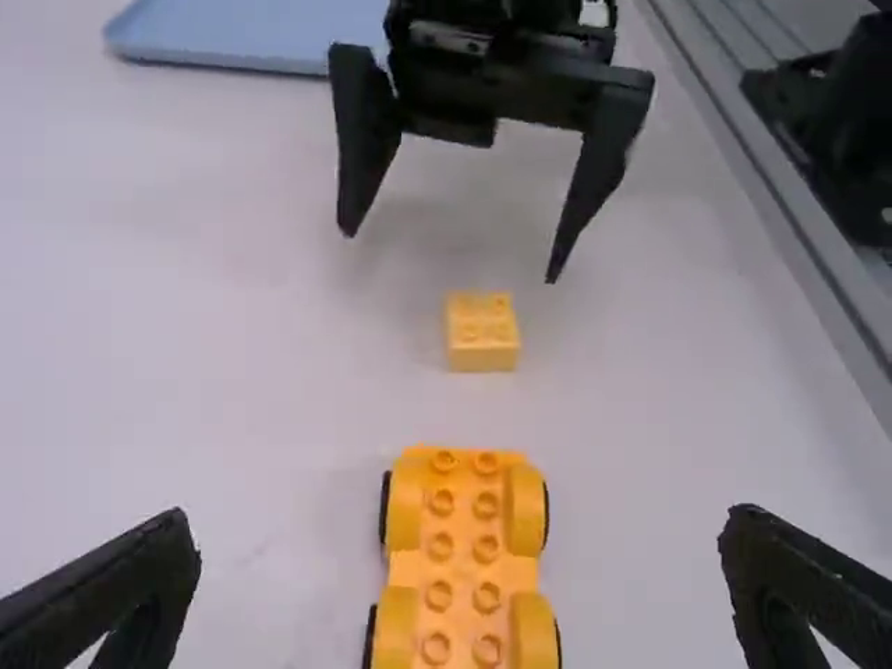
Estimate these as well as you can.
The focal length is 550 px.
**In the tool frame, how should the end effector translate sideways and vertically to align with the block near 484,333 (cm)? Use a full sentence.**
To center the block near 484,333 on the tool axis, the gripper moves 1.2 centimetres to the right and 3.8 centimetres down.

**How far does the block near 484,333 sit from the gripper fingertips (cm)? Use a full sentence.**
The block near 484,333 lies roughly 16.6 centimetres from the fingertips.

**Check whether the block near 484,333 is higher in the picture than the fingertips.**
Yes.

